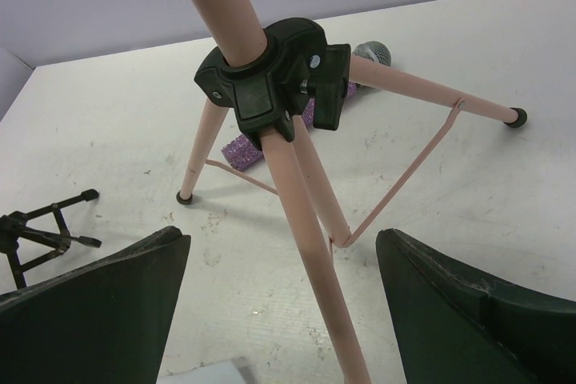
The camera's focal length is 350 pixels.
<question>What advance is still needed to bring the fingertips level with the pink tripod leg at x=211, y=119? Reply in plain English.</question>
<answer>About 0.097 m, forward only.</answer>
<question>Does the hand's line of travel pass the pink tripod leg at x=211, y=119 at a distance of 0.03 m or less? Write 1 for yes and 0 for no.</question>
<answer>0</answer>
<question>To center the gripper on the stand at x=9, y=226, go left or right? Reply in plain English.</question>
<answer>For the stand at x=9, y=226, it's left.</answer>
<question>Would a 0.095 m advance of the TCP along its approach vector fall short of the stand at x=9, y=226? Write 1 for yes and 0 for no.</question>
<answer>1</answer>
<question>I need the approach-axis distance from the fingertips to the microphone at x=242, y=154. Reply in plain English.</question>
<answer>Around 0.225 m to go.</answer>
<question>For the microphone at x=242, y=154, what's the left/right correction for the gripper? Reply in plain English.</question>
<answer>Close to 0.052 m left.</answer>
